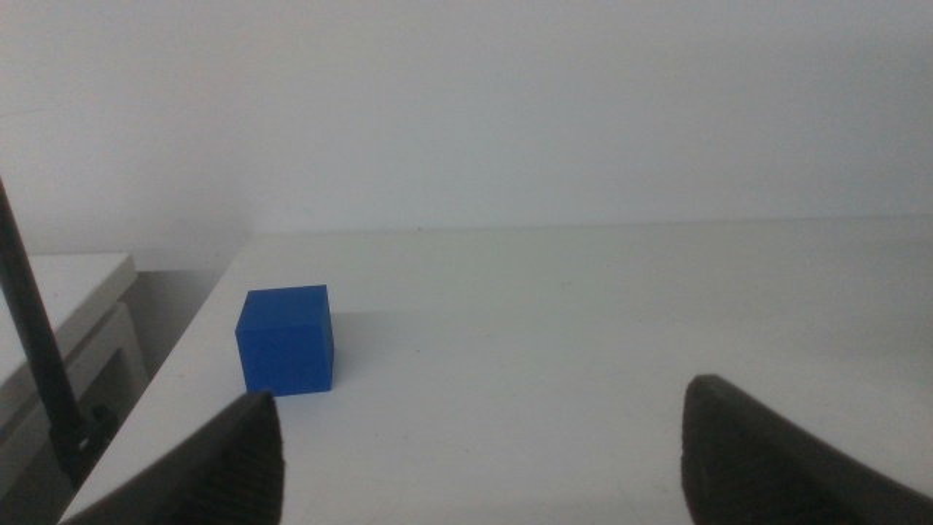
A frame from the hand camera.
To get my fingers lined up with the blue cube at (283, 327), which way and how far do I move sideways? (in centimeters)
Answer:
Roughly 11.3 cm to the left.
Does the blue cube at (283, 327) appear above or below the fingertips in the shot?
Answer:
The blue cube at (283, 327) appears above the fingertips in the shot.
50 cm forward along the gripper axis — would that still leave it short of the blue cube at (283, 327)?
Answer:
No.
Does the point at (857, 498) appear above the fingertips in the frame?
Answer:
No.
